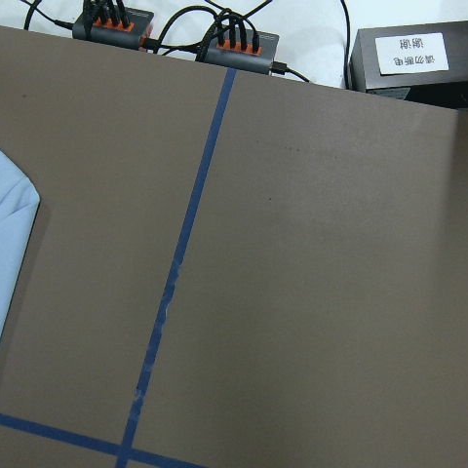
Input: what length is the label at (x=417, y=53)
Output: about 7.9 cm
